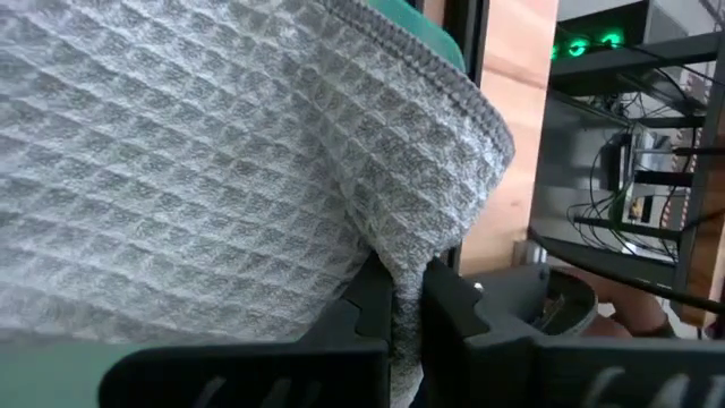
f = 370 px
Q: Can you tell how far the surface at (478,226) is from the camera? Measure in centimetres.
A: about 29 cm
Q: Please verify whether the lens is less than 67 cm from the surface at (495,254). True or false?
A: true
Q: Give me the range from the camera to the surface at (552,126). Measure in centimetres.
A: about 156 cm
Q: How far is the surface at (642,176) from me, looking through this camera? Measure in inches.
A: about 77 in
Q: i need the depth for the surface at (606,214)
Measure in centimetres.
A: about 191 cm
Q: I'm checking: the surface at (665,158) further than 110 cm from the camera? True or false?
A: true
